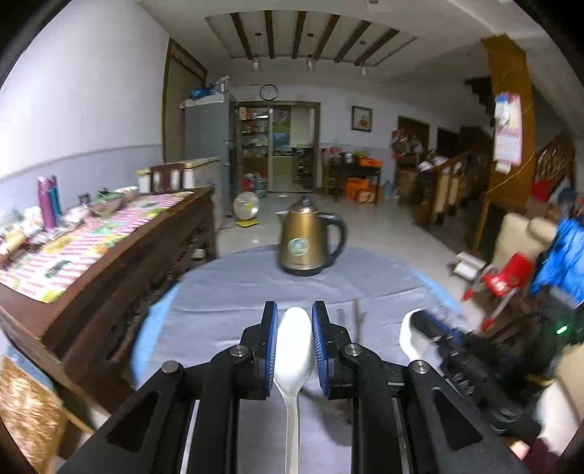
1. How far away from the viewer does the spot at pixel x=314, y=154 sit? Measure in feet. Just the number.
15
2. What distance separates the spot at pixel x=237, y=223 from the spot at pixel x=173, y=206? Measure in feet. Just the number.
7
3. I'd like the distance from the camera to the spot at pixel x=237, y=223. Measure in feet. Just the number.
9
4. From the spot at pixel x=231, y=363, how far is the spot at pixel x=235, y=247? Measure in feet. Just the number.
7
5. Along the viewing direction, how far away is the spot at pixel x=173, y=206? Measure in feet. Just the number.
2
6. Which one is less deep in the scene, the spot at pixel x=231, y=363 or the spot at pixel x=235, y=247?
spot at pixel x=231, y=363
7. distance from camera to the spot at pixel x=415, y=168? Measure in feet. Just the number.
14
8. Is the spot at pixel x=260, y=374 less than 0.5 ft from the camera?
yes
